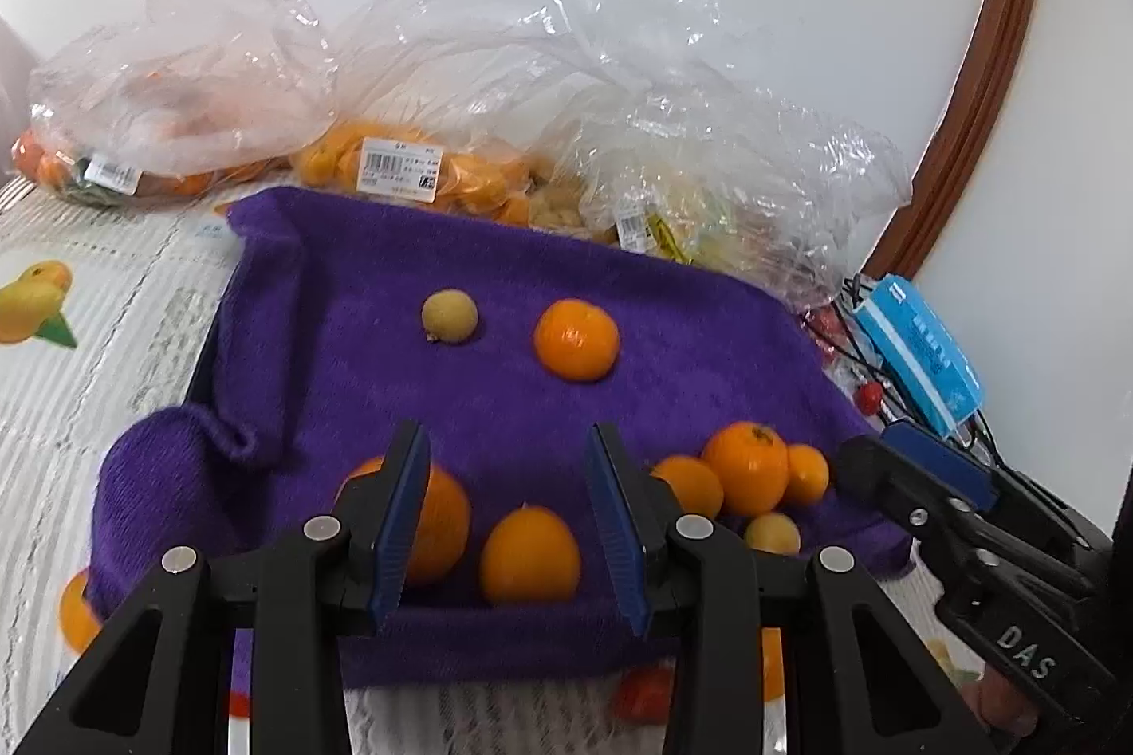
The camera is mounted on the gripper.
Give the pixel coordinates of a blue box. (x=922, y=355)
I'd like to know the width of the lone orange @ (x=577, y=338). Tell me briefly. Something like 0.043 m.
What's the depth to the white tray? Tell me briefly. This photo doesn't show any white tray.
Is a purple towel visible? yes
